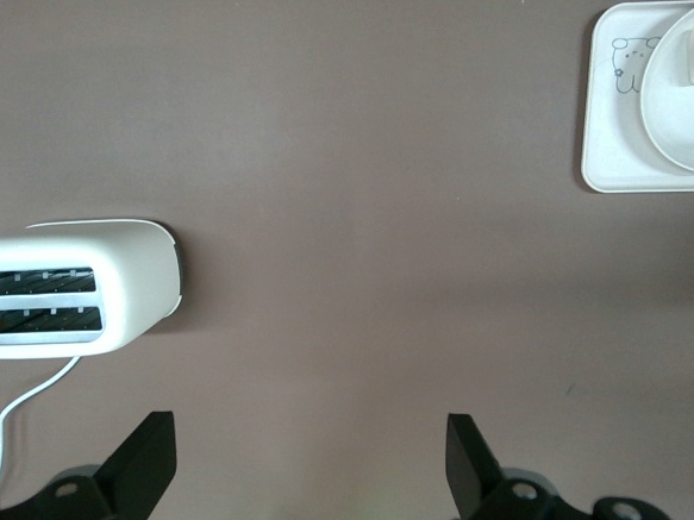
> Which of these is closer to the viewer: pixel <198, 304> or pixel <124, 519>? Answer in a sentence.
That's pixel <124, 519>.
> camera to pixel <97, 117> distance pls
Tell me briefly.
Roughly 58.1cm from the viewpoint.
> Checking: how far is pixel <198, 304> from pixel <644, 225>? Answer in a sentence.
My estimate is 60.3cm.
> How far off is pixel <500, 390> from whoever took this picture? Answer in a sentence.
Pixel <500, 390> sits about 65.1cm away.
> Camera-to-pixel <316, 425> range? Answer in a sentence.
It's 66.2cm away.
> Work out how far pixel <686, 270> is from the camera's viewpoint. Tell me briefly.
61.8cm or so.
